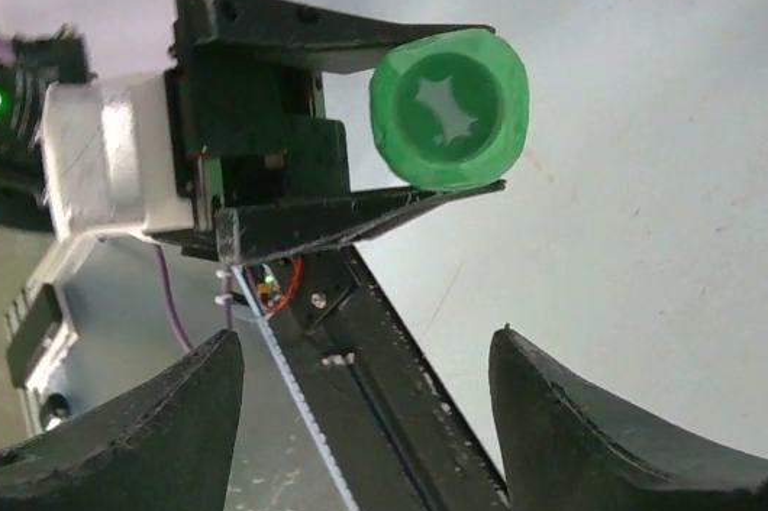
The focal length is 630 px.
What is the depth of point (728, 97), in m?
0.394
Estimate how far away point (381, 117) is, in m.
0.218
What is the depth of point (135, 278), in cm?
77.5
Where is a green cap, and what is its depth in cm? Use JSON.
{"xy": [449, 81], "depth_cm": 21.2}
